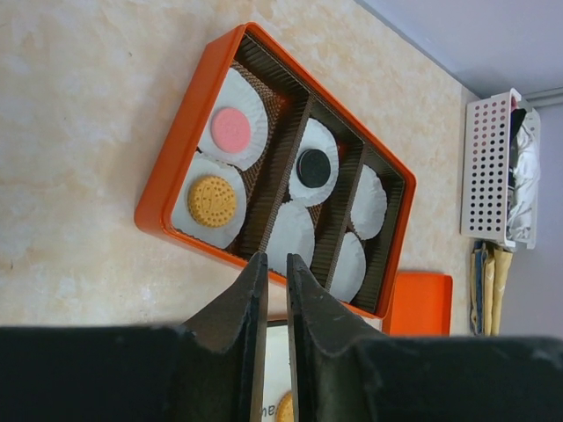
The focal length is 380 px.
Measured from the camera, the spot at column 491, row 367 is 3 centimetres away.
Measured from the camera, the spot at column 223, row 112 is 37 centimetres away.
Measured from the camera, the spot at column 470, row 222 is 74 centimetres away.
